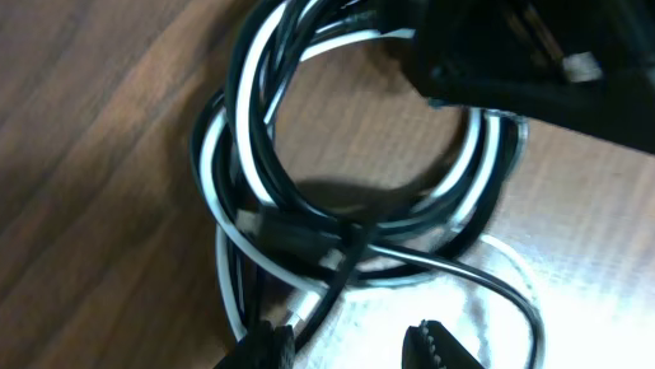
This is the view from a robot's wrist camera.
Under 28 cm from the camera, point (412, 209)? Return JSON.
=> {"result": true}
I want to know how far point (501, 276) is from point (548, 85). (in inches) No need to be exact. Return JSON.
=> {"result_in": 3}
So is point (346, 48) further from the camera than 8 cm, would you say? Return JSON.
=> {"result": true}
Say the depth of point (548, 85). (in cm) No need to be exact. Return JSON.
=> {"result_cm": 9}
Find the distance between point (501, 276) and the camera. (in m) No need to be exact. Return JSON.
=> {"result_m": 0.15}
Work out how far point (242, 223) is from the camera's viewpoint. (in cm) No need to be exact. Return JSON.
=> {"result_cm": 12}
